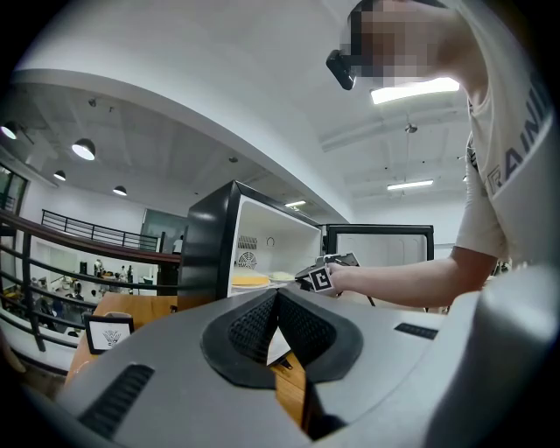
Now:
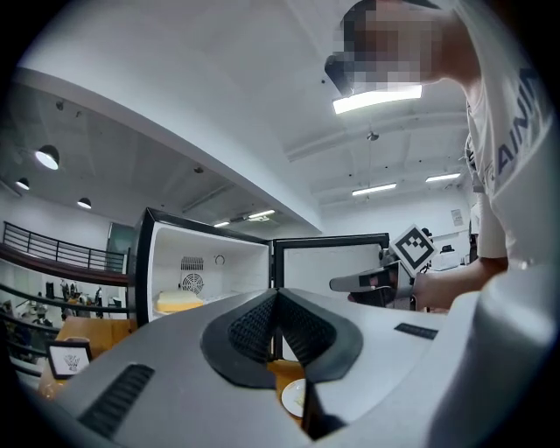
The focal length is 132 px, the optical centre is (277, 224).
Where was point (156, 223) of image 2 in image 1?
[242, 196]
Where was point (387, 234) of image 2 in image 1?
[431, 226]
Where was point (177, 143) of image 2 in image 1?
[218, 132]
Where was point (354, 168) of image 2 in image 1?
[390, 161]
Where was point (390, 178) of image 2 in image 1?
[427, 173]
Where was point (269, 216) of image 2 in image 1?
[299, 207]
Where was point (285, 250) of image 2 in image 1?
[338, 235]
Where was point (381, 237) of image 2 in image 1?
[427, 229]
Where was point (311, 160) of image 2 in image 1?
[346, 151]
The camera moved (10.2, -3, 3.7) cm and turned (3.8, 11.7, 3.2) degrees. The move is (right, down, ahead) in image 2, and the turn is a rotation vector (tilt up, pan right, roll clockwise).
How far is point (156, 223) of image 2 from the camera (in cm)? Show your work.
In image 1: (242, 196)
Lens distortion: too large to triangulate
Estimated depth ≈ 18.9 cm
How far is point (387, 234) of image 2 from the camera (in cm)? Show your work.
In image 1: (431, 226)
Lens distortion: too large to triangulate
Estimated depth ≈ 37.6 cm
